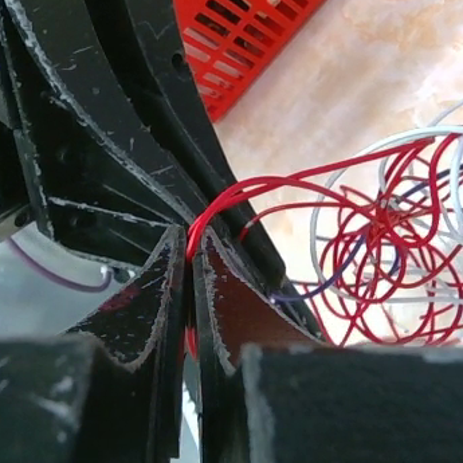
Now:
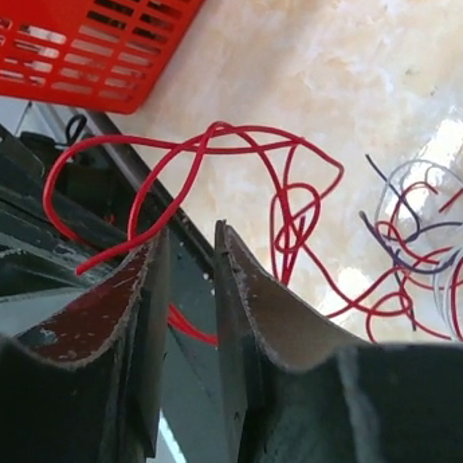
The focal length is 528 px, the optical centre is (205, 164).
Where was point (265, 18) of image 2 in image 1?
[373, 47]
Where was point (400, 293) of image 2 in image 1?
out of view
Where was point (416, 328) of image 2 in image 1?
out of view
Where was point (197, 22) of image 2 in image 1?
[294, 39]
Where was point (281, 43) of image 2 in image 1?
[389, 76]
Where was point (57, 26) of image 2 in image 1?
hidden
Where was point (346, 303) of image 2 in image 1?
hidden
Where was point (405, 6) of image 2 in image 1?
out of view
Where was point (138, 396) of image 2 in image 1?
on the gripper
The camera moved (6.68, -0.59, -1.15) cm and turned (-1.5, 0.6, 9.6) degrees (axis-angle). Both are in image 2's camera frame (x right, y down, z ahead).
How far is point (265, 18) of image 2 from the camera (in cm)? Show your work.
Same point in image 1: (373, 47)
Lens distortion: small
With the camera's turn undone = (373, 47) rotated by (1.5, -0.6, -9.6) degrees = (345, 7)
Shift in x = 345 - 265 = 80 px
Pixels from centre = 345 - 205 = 140 px
Depth = (focal length * move right - pixels from centre * move ahead) / shift = (528 * 6.68 - 140 * (-1.15)) / 80 = (3527.04 - (-161)) / 80 = 3688.04 / 80 = 46.1 cm
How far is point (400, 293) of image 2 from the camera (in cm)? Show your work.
Same point in image 1: out of view, so can't triangulate
Depth ~ 31.4 cm
